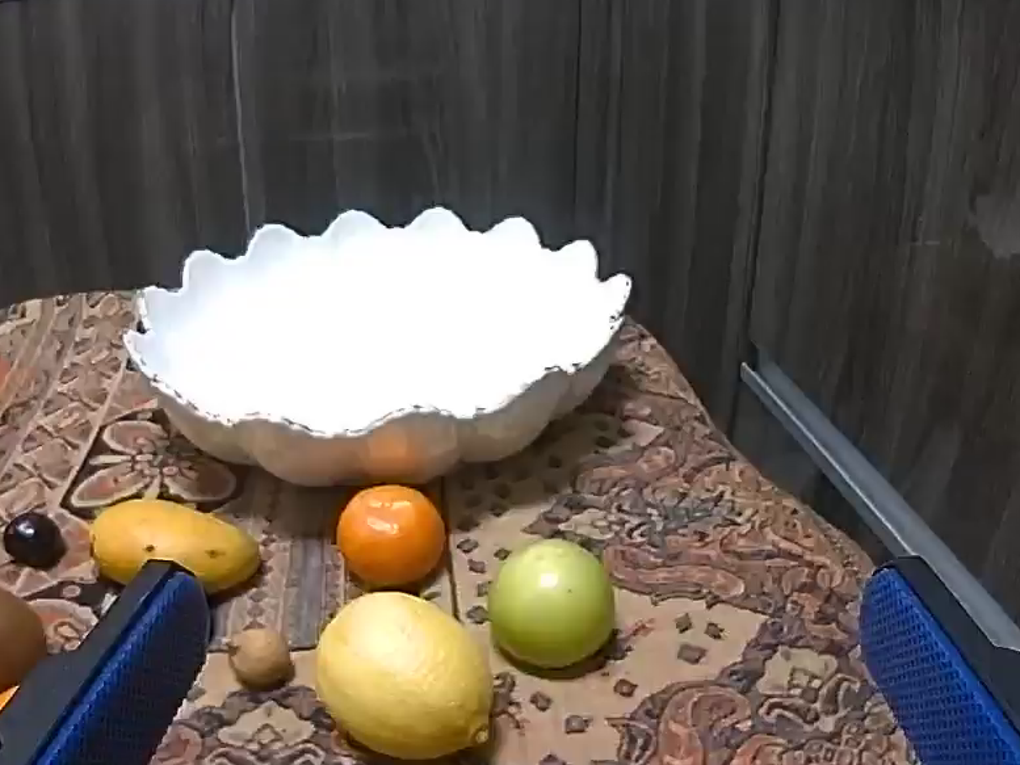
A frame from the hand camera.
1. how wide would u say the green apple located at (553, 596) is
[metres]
roughly 0.045 m
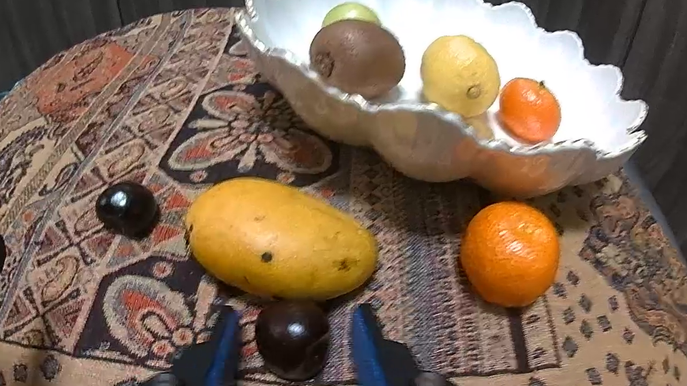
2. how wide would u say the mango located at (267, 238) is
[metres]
roughly 0.043 m
